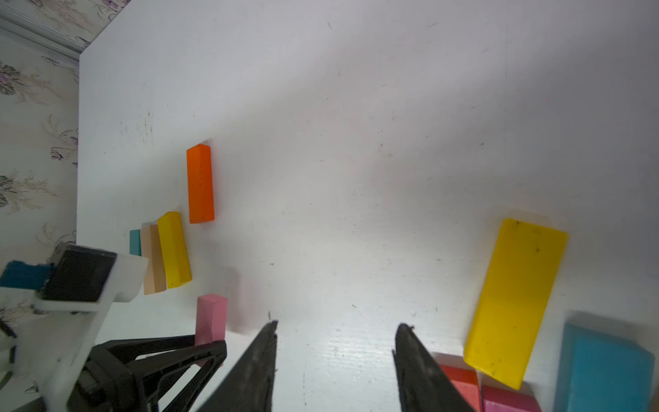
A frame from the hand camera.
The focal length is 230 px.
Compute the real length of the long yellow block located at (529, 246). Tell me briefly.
Maybe 9.0cm.
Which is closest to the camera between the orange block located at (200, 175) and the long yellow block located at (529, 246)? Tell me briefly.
That would be the long yellow block.
